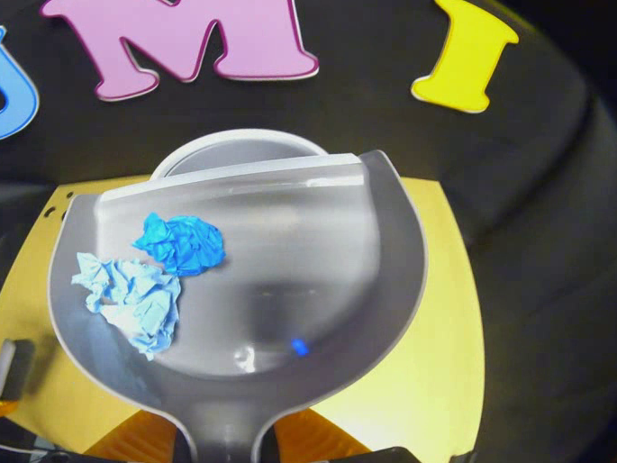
**Question:** Where along the depth axis is the dustpan located at x=272, y=296, counting from the camera? Round it. Answer in a sentence.
**Answer:** The range from the camera to the dustpan located at x=272, y=296 is 14 cm.

**Question:** What's the spatial distance between the spot at pixel x=2, y=119 and the dustpan located at x=272, y=296? Round it. Answer in a sentence.
**Answer:** Going straight from the spot at pixel x=2, y=119 to the dustpan located at x=272, y=296 covers 62 cm.

**Question:** distance from camera to the spot at pixel x=15, y=261? Round it. Answer in a sentence.
**Answer:** The spot at pixel x=15, y=261 appears at a camera distance of 43 cm.

**Question:** the depth at the spot at pixel x=155, y=327? Round it. Answer in a sentence.
**Answer:** From where the picture was taken, the spot at pixel x=155, y=327 is about 12 cm away.

